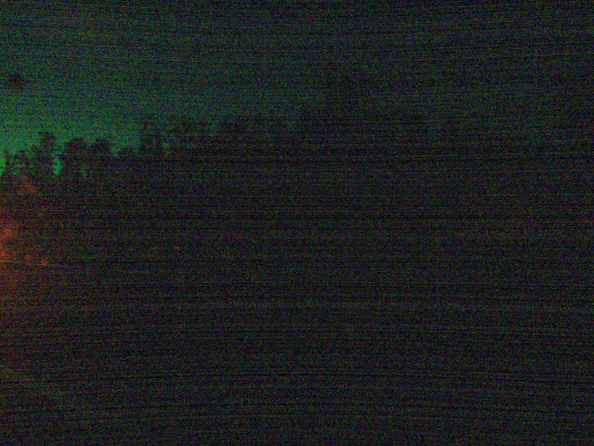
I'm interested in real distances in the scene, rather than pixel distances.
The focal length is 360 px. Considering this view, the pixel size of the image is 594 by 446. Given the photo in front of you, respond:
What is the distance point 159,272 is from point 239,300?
7.00 meters

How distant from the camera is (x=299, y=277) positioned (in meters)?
12.4

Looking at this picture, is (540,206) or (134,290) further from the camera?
(540,206)

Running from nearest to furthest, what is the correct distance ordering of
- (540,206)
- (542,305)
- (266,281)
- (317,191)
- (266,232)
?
1. (542,305)
2. (266,281)
3. (266,232)
4. (540,206)
5. (317,191)

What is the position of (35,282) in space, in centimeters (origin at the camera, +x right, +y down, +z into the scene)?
(-781, 171, 1072)

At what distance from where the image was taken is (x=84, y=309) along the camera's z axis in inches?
279

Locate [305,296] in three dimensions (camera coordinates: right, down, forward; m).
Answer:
(0.19, 1.70, 8.73)

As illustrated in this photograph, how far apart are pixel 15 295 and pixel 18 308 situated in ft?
6.47

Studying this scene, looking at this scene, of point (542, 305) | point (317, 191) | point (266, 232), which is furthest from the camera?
point (317, 191)

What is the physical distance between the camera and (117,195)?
249 feet

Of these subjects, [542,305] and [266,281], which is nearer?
[542,305]

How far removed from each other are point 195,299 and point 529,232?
1576cm

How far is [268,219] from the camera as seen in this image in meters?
52.4

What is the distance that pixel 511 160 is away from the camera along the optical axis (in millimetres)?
68900

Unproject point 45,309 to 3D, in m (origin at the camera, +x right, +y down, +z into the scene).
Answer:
(-4.93, 1.63, 7.04)

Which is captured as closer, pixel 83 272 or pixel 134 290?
pixel 134 290

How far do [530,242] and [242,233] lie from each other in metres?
46.3

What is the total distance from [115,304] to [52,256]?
62.4 feet

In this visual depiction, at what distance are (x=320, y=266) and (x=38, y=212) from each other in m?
76.9

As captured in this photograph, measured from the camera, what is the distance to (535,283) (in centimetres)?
1097

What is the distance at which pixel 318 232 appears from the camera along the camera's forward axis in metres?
23.5

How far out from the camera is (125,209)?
231 feet

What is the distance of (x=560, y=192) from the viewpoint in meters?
35.5
